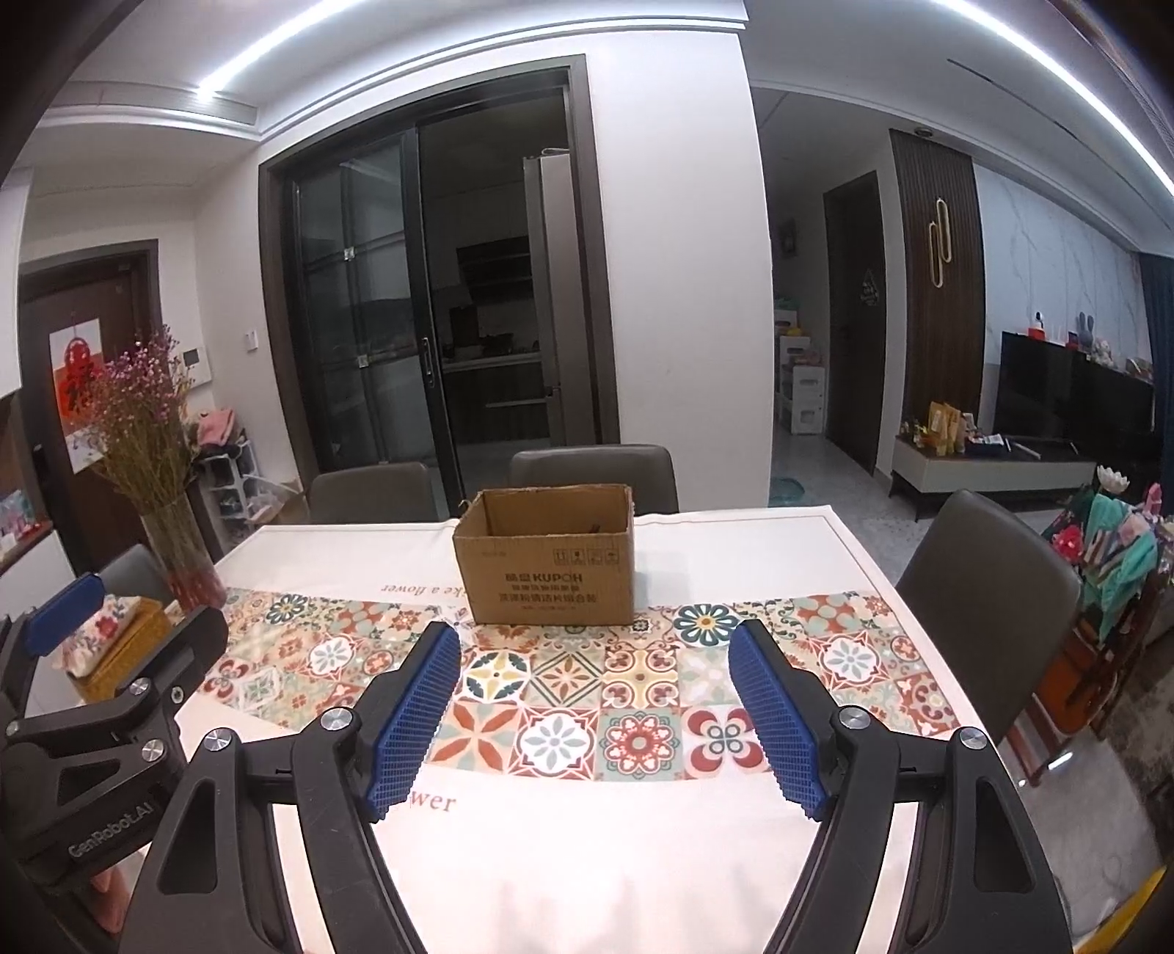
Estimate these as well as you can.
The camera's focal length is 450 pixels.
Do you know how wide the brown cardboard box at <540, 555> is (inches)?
9.1 inches
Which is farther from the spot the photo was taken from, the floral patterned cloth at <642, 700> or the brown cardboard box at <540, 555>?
the brown cardboard box
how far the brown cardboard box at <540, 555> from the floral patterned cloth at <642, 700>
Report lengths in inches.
8.5 inches
